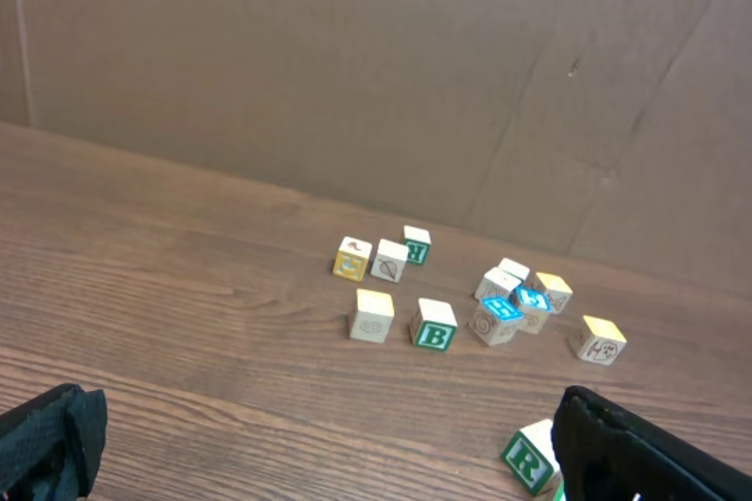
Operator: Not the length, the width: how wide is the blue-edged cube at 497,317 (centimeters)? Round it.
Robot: roughly 4 centimeters
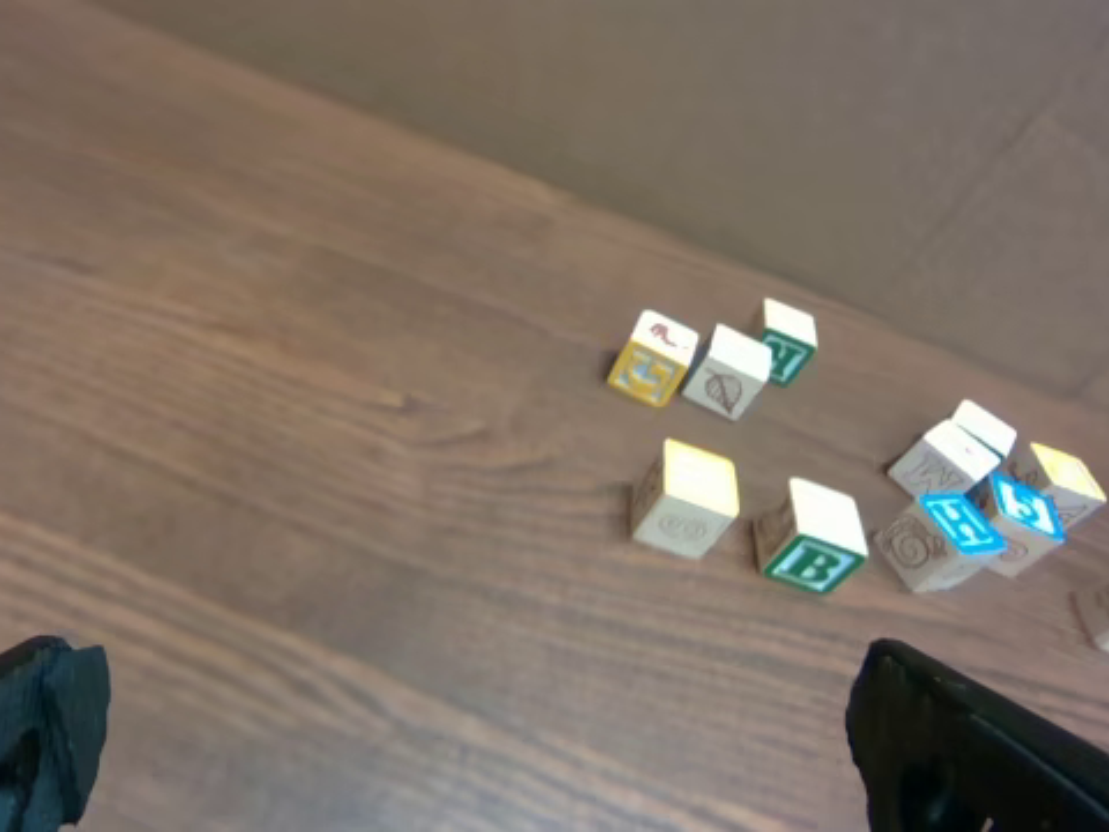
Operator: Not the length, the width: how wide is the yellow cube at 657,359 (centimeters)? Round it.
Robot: roughly 3 centimeters
